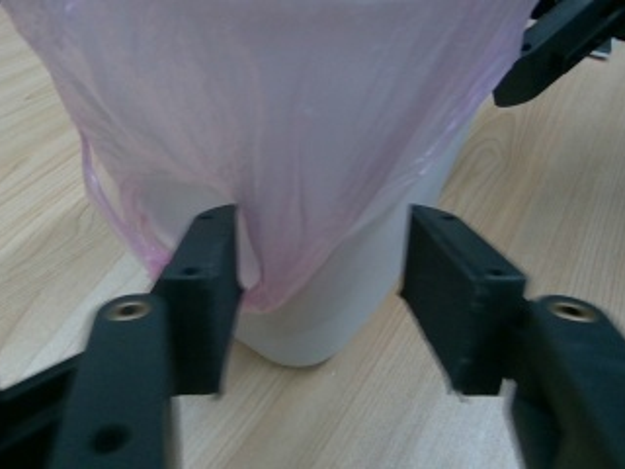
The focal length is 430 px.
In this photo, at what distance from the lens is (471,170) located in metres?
0.272

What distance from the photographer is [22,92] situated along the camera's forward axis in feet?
1.006

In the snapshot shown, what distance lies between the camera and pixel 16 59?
0.339 meters

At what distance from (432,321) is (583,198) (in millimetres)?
218

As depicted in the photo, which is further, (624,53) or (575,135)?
(624,53)

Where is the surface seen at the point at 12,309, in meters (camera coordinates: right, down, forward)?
(-0.139, 0.035, 0.188)

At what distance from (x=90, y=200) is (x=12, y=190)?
0.054m

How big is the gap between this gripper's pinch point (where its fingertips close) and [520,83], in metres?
0.093

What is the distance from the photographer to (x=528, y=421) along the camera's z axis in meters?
0.071

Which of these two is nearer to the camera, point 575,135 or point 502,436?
point 502,436

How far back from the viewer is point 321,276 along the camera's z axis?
13.8 cm

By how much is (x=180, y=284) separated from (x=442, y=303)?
5.2cm

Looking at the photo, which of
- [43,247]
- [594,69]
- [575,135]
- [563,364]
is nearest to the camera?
[563,364]

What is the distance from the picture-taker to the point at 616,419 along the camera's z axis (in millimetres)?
53

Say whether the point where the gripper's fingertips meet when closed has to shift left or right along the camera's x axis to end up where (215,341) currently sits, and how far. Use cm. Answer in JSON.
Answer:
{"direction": "left", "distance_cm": 2.2}

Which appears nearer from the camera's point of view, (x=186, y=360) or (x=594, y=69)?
(x=186, y=360)

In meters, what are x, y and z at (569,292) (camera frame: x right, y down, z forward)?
(0.126, 0.028, 0.214)

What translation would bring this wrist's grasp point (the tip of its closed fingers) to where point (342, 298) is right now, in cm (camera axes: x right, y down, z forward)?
(0.7, 2.0, 3.9)

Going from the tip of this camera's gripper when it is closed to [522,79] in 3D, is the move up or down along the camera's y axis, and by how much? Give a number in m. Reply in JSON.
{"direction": "up", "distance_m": 0.055}

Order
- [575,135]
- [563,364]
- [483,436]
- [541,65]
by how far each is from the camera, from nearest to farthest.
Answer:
[563,364], [541,65], [483,436], [575,135]

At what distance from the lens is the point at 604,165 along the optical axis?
28.2 cm

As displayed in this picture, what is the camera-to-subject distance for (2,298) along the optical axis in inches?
7.55

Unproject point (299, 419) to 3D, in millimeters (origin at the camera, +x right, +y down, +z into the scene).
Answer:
(-5, 72, 165)

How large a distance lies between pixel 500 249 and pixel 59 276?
226mm

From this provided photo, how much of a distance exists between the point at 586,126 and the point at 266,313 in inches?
11.26

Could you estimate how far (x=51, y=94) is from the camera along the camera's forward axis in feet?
1.008

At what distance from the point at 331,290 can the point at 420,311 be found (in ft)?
0.165
